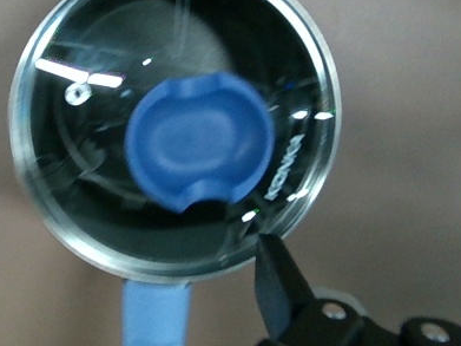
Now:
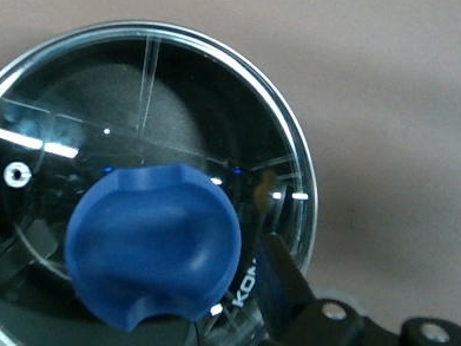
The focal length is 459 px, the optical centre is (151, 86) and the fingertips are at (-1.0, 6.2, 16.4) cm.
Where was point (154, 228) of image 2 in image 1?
[200, 127]
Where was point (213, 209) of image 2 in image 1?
[250, 109]
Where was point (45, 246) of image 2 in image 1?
[94, 160]
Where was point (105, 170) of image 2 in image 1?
[154, 84]
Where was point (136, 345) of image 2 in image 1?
[182, 240]
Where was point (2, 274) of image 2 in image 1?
[61, 184]
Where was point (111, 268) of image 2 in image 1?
[165, 161]
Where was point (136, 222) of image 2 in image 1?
[184, 122]
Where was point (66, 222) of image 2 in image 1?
[123, 128]
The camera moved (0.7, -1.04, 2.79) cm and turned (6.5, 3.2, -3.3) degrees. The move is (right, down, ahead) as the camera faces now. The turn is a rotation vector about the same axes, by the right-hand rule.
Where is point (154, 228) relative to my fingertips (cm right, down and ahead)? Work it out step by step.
Same point in image 1: (200, 127)
Lens distortion: small
Without the rotation = (200, 127) rotated by (-6.5, -3.2, 3.3) degrees = (171, 182)
Parallax in y = 182 - 228 = -46 px
Pixels from centre = 182 - 86 = 96 px
Depth = (focal length * move down - pixels from centre * move ahead) / parallax = (459 * (-1.04) - 96 * 2.79) / (-46) = (-477.36 - 267.84) / (-46) = -745.2 / (-46) = 16.2 cm
Right of the camera = (x - centre x) * depth / focal length = (154 - 151) * 16.2 / 459 = 0.1 cm
Down from the camera = (y - centre y) * depth / focal length = (228 - 86) * 16.2 / 459 = 5.0 cm
From the fingertips = (right, down, depth) - fingertips = (0.1, 5.0, 16.2) - (-1.0, 6.2, 16.4) = (1.1, -1.2, -0.2) cm
If I closed now, would that point be between the fingertips? maybe
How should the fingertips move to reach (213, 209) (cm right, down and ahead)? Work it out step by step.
Same point in image 1: (250, 109)
Lens distortion: small
Without the rotation = (250, 109) rotated by (-6.5, -3.2, 3.3) degrees = (222, 166)
Parallax in y = 166 - 209 = -43 px
Pixels from centre = 166 - 86 = 80 px
Depth = (focal length * move down - pixels from centre * move ahead) / parallax = (459 * (-1.04) - 80 * 2.79) / (-43) = (-477.36 - 223.2) / (-43) = -700.56 / (-43) = 16.3 cm
Right of the camera = (x - centre x) * depth / focal length = (213 - 151) * 16.3 / 459 = 2.2 cm
Down from the camera = (y - centre y) * depth / focal length = (209 - 86) * 16.3 / 459 = 4.4 cm
From the fingertips = (right, down, depth) - fingertips = (2.2, 4.4, 16.3) - (-1.0, 6.2, 16.4) = (3.2, -1.8, -0.1) cm
If I closed now, would that point be between the fingertips? maybe
